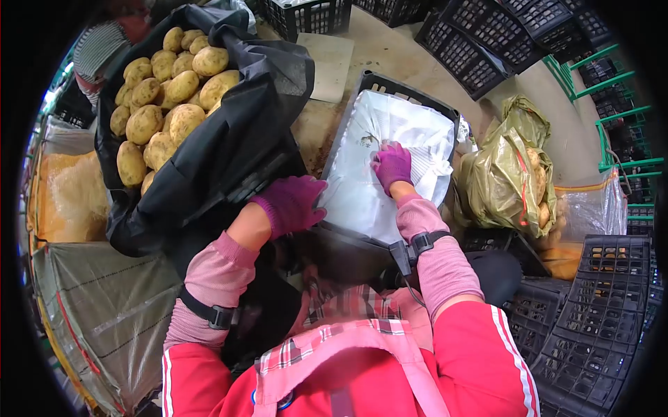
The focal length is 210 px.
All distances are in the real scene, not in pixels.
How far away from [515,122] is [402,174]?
0.78 m

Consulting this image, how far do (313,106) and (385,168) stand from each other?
498 mm

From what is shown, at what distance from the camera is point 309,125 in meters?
0.76

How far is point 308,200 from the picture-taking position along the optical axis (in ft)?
1.05

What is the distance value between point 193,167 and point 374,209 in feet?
1.40

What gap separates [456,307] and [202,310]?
33.7 centimetres

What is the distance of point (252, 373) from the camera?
210 mm

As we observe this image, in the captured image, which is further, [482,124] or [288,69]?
[482,124]

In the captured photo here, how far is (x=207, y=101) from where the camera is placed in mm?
267

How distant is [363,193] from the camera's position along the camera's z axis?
1.812 feet

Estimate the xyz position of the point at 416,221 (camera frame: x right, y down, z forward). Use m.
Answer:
(0.136, -0.005, 0.384)

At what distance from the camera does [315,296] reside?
0.46 meters

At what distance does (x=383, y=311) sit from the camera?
45.5cm

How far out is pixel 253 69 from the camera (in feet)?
0.62

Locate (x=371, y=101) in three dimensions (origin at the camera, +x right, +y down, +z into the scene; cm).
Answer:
(8.1, -36.2, 54.8)

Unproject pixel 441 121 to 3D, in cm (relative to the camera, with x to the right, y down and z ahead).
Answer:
(28.2, -30.0, 52.0)

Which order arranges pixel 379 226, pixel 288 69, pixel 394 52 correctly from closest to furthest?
pixel 288 69 < pixel 379 226 < pixel 394 52

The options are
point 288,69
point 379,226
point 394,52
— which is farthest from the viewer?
point 394,52

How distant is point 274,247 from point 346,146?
1.077ft

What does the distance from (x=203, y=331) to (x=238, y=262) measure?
0.12 m

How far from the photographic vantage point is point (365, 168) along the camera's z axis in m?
0.56
